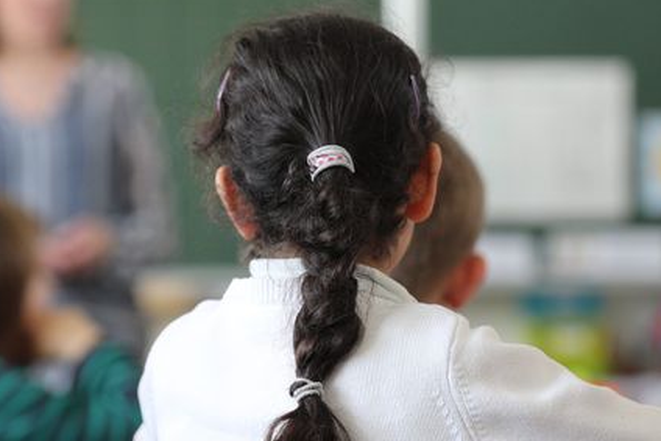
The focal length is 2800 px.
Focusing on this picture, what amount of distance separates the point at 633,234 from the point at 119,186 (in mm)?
2658

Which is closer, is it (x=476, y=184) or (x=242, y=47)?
(x=242, y=47)

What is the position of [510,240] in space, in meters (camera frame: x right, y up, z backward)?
(0.62, -0.07, -9.63)

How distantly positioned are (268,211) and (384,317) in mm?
166

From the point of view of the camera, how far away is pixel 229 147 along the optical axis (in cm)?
258

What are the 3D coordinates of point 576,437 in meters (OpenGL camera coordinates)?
(0.21, -0.18, -2.35)

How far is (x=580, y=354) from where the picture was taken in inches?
377

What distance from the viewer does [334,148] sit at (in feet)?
7.95

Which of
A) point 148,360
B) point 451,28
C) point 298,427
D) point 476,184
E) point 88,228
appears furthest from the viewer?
point 451,28

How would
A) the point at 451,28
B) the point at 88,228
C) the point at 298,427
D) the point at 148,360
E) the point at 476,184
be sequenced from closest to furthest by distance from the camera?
the point at 298,427
the point at 148,360
the point at 476,184
the point at 88,228
the point at 451,28

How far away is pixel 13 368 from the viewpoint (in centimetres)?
439

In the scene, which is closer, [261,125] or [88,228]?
[261,125]

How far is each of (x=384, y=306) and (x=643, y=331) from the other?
7368 mm

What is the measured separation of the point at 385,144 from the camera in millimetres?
2502

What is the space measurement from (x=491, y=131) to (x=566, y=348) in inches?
32.5

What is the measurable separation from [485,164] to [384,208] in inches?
289

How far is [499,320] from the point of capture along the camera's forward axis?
31.6 feet

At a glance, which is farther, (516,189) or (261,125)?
(516,189)

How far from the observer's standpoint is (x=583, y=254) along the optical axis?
9.61 metres

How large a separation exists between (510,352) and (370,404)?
127 mm

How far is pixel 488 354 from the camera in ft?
7.67

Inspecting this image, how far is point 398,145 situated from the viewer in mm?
2510

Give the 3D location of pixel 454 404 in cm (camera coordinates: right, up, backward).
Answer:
(10, -15, -233)
